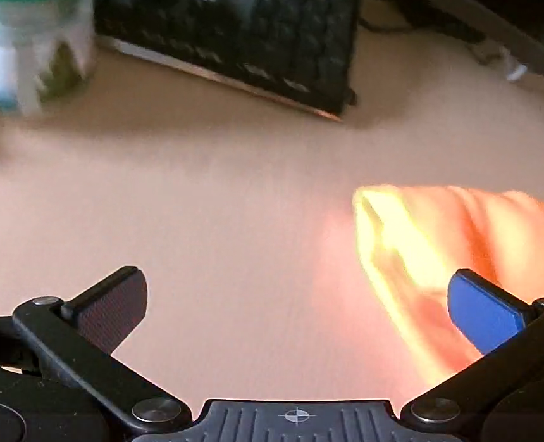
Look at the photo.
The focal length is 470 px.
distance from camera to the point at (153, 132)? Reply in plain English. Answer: The photo places the point at (153, 132) at a depth of 26 centimetres.
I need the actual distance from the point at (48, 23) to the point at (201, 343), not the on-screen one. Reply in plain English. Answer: The point at (201, 343) lies at a distance from the point at (48, 23) of about 17 centimetres.
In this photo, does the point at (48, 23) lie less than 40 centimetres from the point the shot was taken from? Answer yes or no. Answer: Yes.
